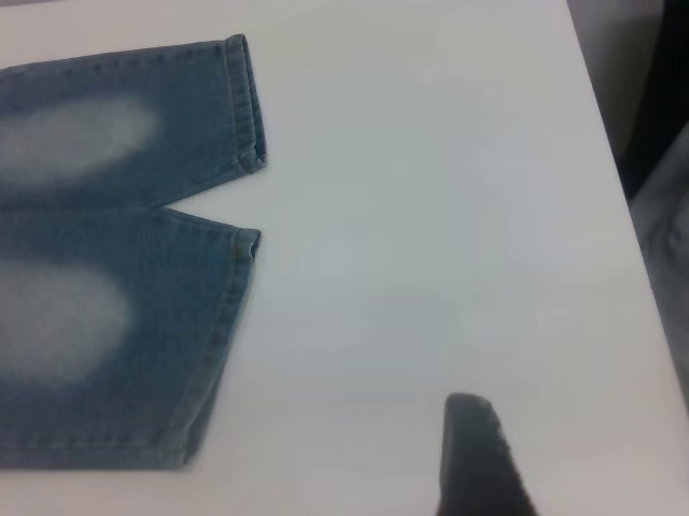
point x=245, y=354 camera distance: 0.458 meters
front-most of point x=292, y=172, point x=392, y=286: Point x=392, y=286
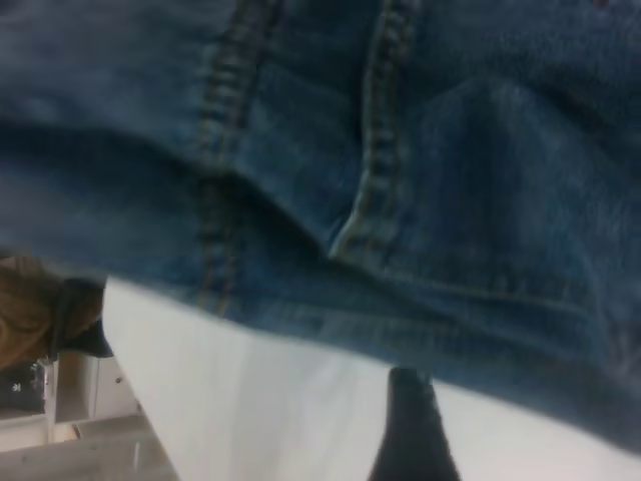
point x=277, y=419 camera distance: 0.403 meters
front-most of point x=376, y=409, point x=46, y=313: Point x=376, y=409
